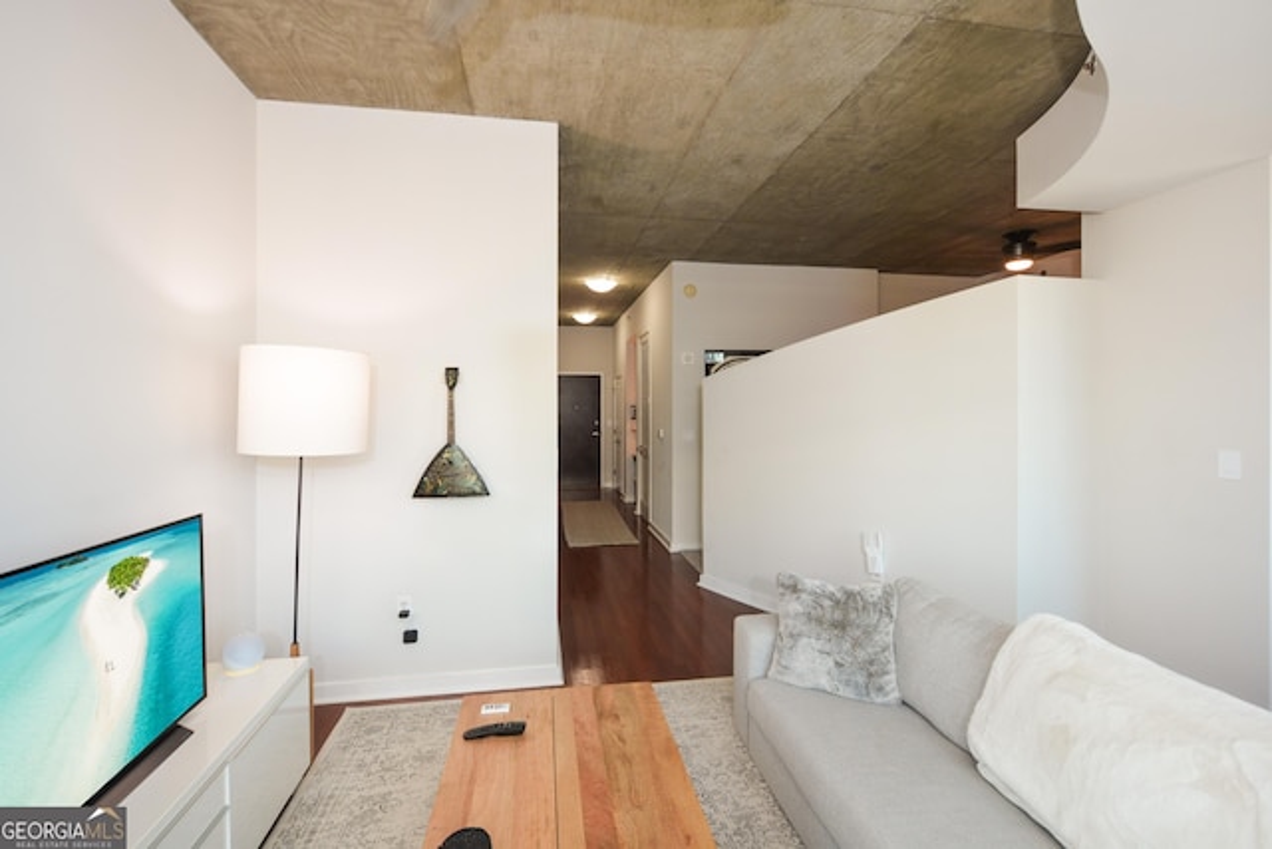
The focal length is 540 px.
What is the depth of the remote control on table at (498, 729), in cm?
158.4
